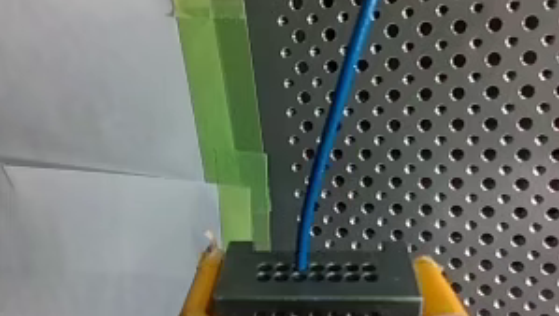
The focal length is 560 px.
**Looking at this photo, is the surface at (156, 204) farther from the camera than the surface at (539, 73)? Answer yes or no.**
yes

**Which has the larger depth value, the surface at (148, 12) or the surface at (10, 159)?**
surface at (10, 159)

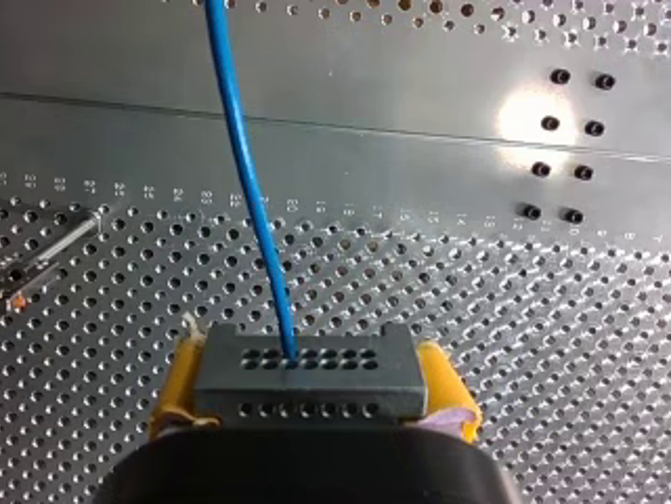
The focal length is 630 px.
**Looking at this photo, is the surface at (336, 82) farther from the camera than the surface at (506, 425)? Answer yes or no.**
no

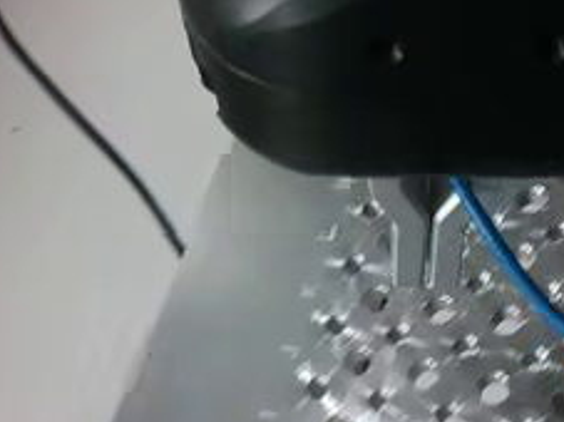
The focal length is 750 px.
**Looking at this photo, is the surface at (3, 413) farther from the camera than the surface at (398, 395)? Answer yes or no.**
yes

